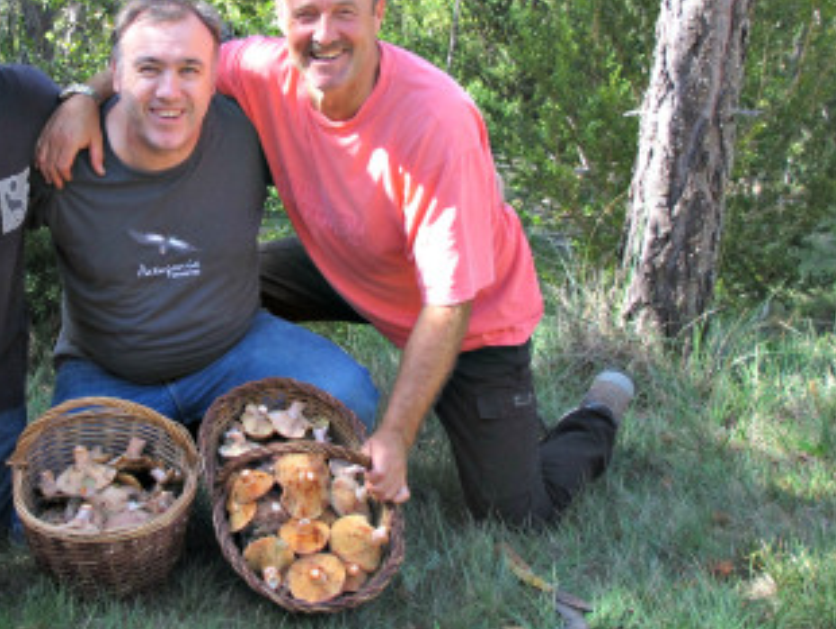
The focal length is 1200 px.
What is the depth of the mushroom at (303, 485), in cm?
352.5
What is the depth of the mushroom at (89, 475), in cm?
365.2
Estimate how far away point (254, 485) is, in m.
3.56
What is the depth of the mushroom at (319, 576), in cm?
338.5
